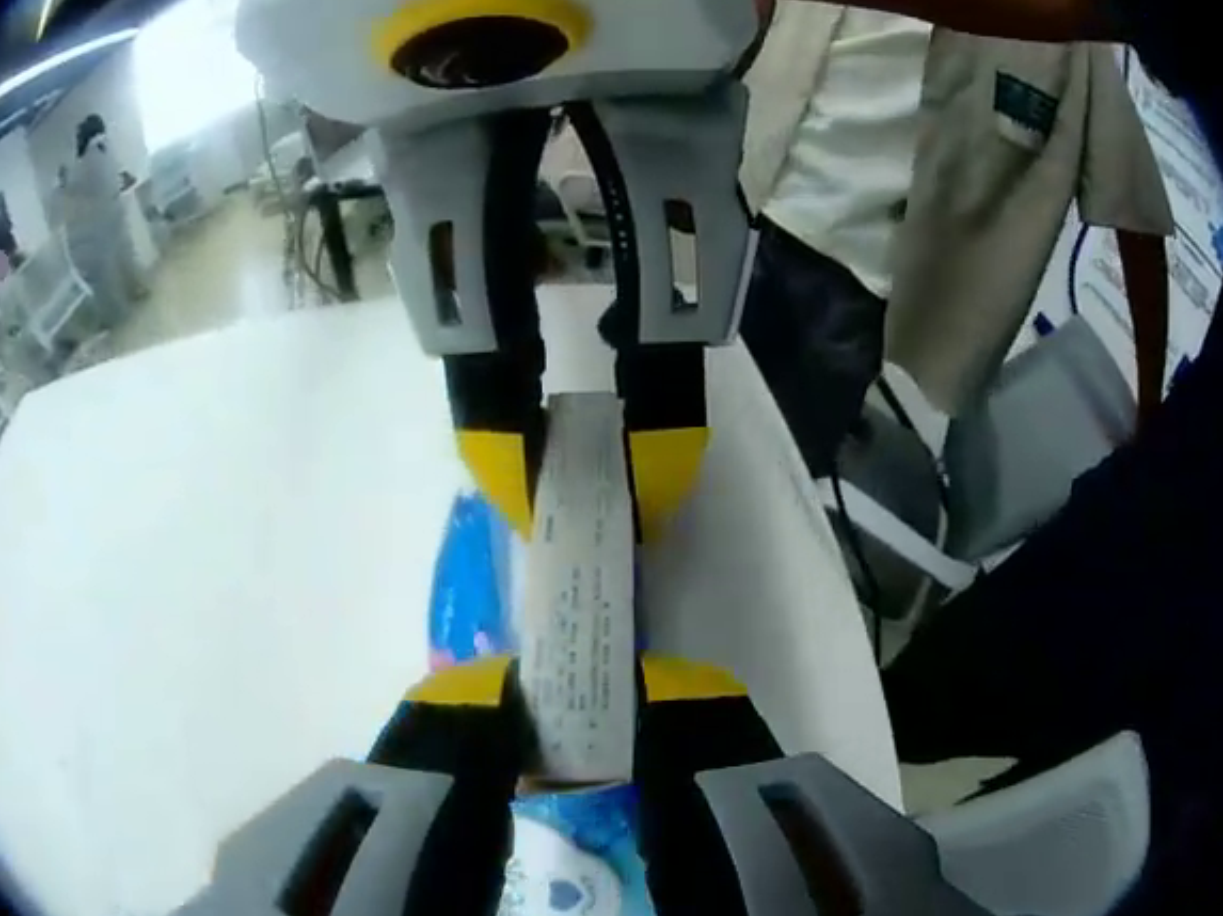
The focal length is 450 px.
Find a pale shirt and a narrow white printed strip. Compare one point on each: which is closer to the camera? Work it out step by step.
Pale shirt: at (842, 188), depth ~ 33.1 cm
Narrow white printed strip: at (581, 556), depth ~ 11.9 cm
Depths: 11.9 < 33.1
Closer: narrow white printed strip
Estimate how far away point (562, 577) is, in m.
0.116
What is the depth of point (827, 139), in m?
0.311
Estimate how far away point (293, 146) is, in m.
1.280
